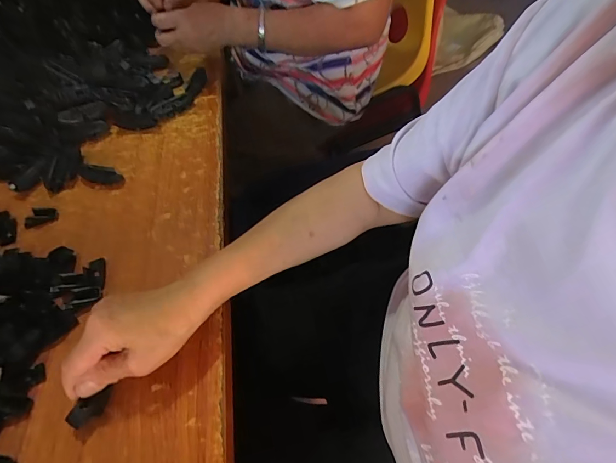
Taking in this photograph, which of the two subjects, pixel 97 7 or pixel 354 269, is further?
pixel 97 7

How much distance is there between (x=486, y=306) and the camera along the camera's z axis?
0.24 metres

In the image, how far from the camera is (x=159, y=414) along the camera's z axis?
0.33 meters

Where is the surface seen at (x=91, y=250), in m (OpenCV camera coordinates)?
(-0.263, 0.023, 0.461)

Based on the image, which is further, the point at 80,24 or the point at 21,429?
the point at 80,24

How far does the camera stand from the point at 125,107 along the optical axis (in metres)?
0.61

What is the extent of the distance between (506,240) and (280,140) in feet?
2.36

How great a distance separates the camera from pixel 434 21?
93.1cm

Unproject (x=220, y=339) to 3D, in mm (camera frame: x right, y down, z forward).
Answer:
(-86, 106, 373)

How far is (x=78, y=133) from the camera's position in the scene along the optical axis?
589 mm

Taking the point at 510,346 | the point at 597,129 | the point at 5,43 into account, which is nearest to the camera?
the point at 597,129

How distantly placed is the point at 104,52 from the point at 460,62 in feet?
5.97

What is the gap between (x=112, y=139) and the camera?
0.60 metres

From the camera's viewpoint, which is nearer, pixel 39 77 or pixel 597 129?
pixel 597 129

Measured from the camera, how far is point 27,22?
0.70m

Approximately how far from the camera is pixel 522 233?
0.712 ft

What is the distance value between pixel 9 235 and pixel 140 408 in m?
0.32

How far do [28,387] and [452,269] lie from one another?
1.304ft

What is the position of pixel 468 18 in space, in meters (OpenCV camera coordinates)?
(0.970, -1.281, 2.291)

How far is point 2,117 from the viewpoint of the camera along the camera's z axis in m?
0.59

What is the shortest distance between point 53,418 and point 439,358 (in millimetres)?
338

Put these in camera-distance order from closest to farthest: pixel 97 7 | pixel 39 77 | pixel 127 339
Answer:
pixel 127 339, pixel 39 77, pixel 97 7

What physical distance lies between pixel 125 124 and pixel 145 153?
80mm
